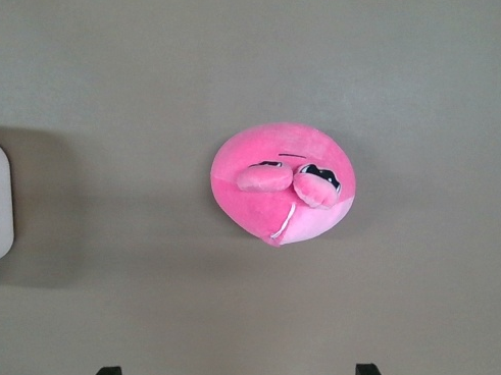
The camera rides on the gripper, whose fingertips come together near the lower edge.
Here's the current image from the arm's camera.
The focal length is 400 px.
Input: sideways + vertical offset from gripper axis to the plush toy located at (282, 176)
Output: right by 3.1 centimetres, then up by 8.5 centimetres
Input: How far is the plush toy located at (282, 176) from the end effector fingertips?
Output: around 28.1 centimetres
